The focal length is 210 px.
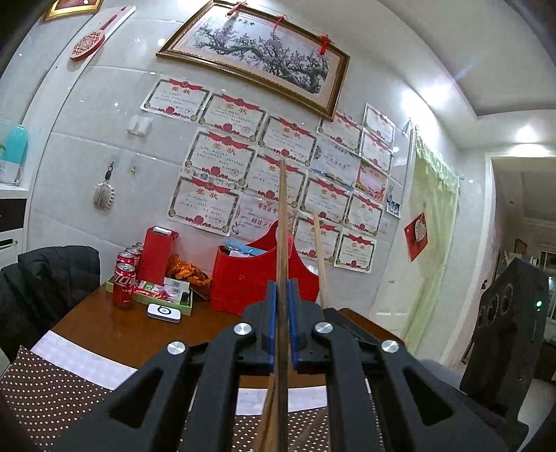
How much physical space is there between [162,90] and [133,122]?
0.197 m

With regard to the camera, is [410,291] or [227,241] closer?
[227,241]

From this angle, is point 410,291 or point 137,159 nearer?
point 137,159

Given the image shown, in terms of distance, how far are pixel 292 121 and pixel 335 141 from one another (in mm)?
256

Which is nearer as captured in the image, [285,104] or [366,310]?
[285,104]

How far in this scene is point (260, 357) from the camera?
0.222 feet

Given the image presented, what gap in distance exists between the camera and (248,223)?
908 millimetres

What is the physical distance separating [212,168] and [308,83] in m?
0.676

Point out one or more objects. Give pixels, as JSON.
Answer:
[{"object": "chopstick", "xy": [282, 226]}]

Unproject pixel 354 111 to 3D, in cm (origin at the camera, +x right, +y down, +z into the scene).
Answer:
(43.3, -69.8, 104.5)

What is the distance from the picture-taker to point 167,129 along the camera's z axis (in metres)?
0.735

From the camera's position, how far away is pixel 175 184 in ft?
2.558

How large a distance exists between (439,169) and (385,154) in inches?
28.89

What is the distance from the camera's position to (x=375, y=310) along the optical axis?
53.24 inches

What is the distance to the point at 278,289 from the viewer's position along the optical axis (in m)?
0.121

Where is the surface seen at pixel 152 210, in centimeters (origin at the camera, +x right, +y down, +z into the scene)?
(-51.4, -8.7, 75.7)

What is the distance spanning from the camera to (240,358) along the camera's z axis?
6.9 centimetres

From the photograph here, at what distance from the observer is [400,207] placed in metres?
1.240
